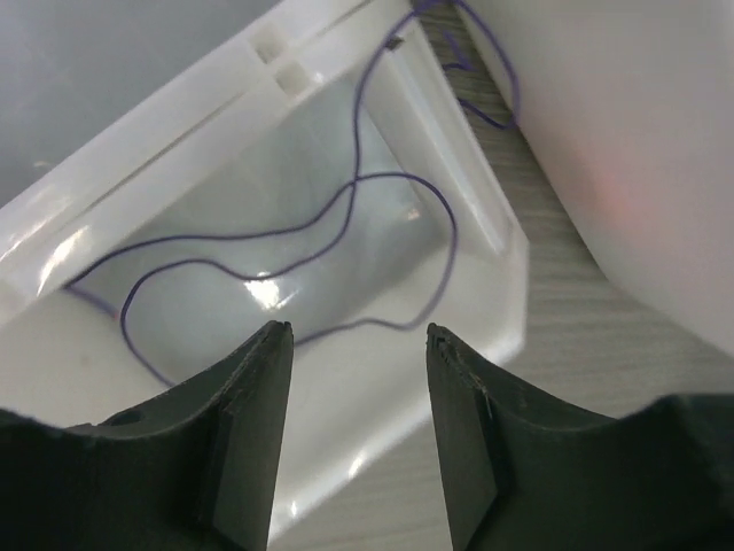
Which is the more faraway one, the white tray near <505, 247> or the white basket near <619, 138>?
white tray
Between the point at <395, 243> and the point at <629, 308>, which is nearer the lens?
point at <395, 243>
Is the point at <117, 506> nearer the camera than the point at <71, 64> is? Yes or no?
Yes
